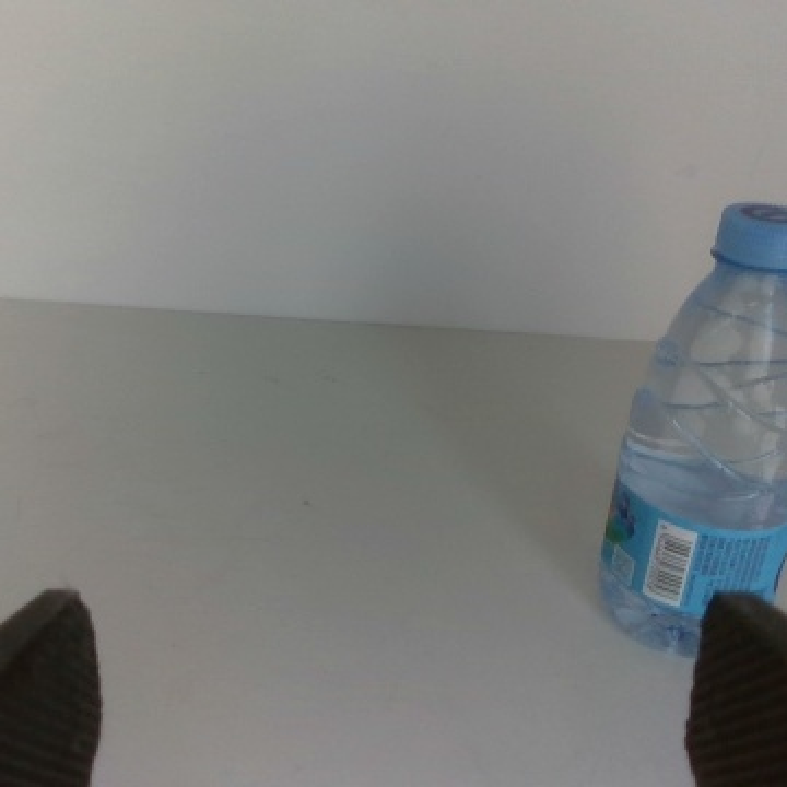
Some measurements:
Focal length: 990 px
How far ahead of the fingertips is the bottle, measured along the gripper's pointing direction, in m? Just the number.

0.209

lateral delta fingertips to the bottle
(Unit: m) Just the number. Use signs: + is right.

+0.117

